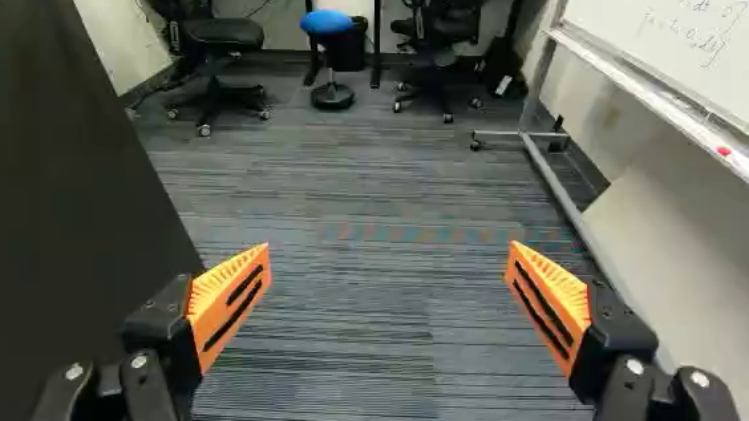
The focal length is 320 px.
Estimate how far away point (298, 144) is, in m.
1.876
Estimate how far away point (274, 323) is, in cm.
103.2
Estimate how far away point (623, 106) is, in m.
1.412
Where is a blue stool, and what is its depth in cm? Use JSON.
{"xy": [326, 25], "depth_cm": 184.2}
